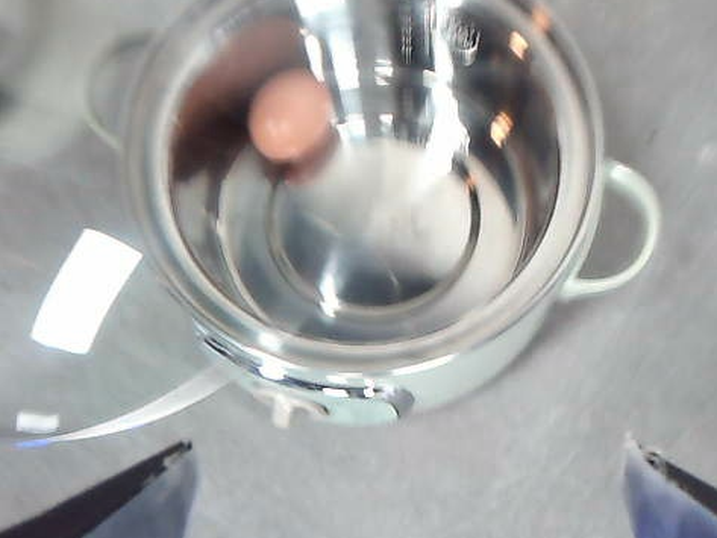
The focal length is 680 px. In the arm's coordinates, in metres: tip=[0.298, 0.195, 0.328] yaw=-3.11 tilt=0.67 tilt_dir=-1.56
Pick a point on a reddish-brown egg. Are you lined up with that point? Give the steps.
Reddish-brown egg: pixel (291, 114)
Where the gripper would land if it went straight down: (408, 516)
Error right in the image ~ -0.073 m
Error up in the image ~ 0.220 m
Image right, in the arm's axes = (cos(yaw), sin(yaw)) = (cos(-3.11), sin(-3.11)) = (-1.000, -0.032)
Image up, in the arm's axes = (-sin(yaw), cos(yaw)) = (0.032, -1.000)
Move = error right * image right + error up * image up = -0.073 * (-1.000, -0.032) + 0.220 * (0.032, -1.000) = (0.080, -0.218) m
Goal = tip + move = (0.298, 0.195) + (0.080, -0.218) = (0.378, -0.023) m
Length of the move = sqrt(0.080**2 + (-0.218)**2) = 0.232 m
Lined up (within 0.02 m)? 0.232 >= 0.02, so no
